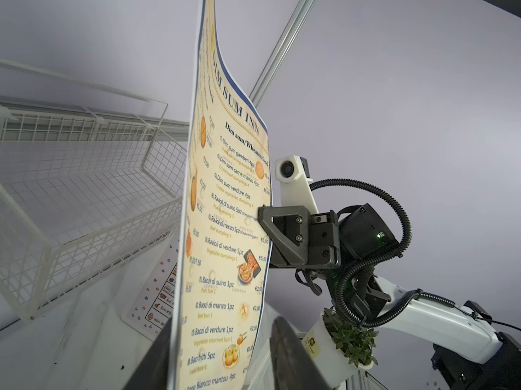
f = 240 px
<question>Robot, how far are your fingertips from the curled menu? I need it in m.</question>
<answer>about 0.108 metres</answer>
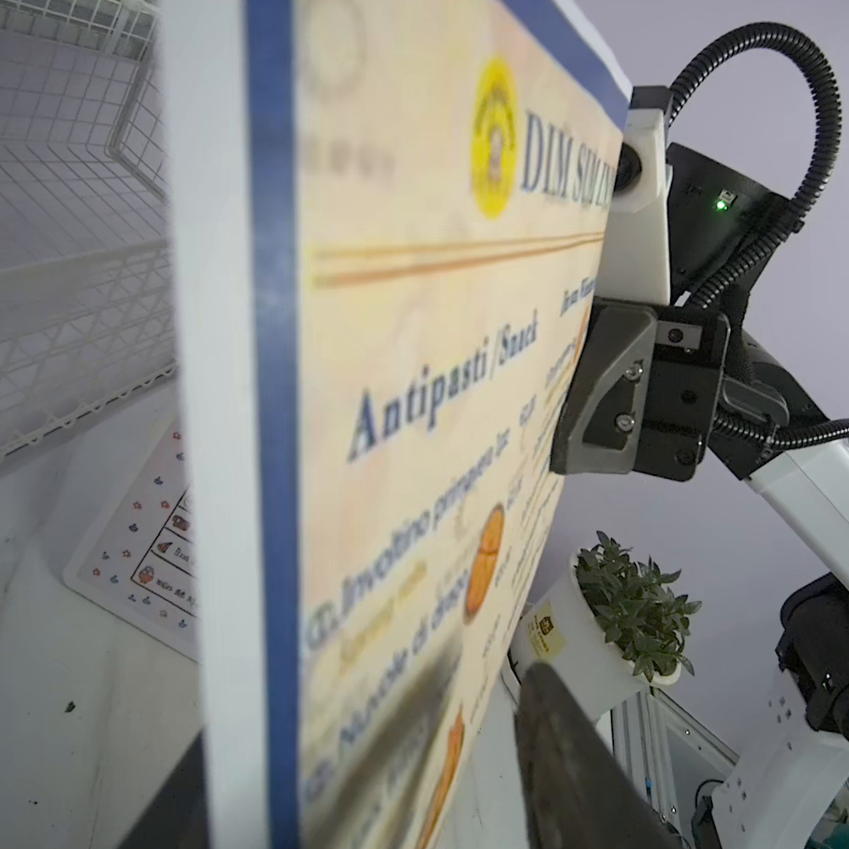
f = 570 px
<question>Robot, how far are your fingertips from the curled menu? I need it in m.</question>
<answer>about 0.086 metres</answer>
